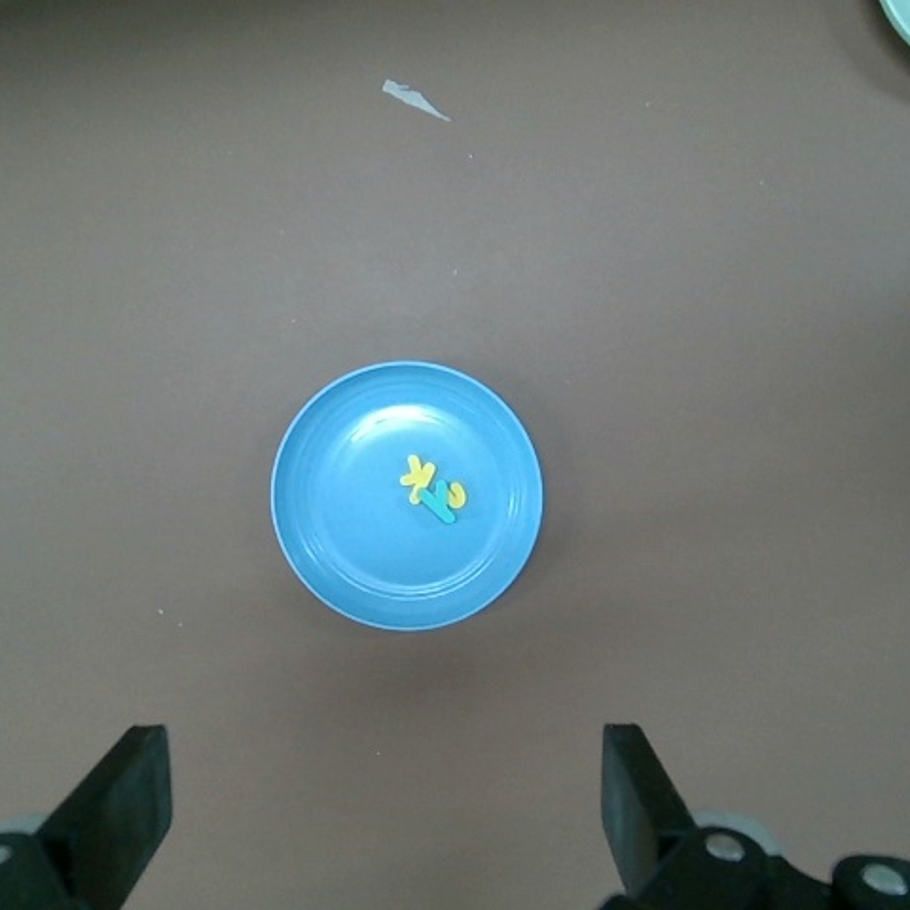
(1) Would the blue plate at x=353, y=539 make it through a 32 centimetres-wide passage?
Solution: yes
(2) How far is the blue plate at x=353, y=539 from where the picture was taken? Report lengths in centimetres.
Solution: about 55.5 centimetres
